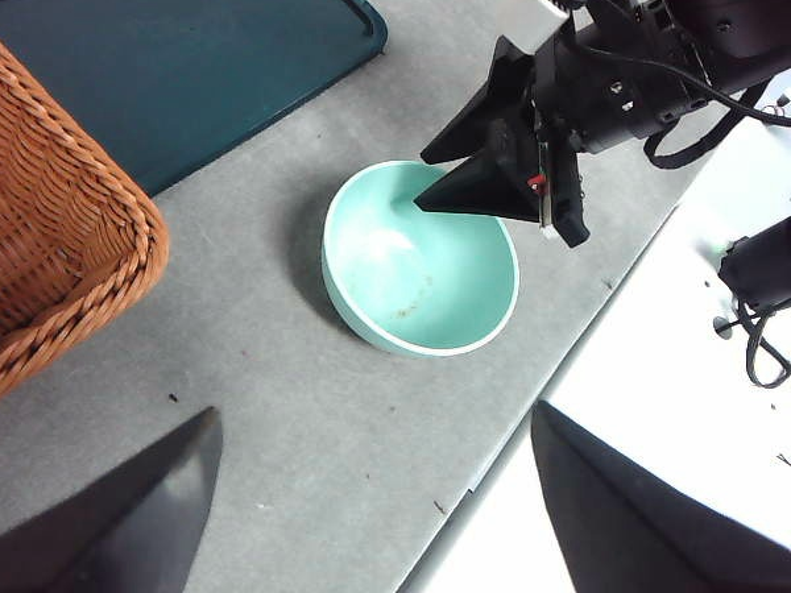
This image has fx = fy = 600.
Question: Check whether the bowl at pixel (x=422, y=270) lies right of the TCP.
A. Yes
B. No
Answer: A

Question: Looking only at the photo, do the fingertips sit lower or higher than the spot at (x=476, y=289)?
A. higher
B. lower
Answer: B

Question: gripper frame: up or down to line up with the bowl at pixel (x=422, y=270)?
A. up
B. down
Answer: B

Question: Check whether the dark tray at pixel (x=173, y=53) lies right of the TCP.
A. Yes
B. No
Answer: B

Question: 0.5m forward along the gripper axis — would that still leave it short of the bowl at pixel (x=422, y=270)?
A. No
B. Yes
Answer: A

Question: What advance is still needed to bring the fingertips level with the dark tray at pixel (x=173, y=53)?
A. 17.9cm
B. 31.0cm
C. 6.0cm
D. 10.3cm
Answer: B

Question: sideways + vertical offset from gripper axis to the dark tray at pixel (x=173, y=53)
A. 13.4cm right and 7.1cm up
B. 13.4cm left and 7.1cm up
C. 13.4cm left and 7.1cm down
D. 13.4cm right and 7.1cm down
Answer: B

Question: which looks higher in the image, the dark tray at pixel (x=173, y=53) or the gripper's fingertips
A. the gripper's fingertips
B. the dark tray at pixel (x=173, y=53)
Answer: B

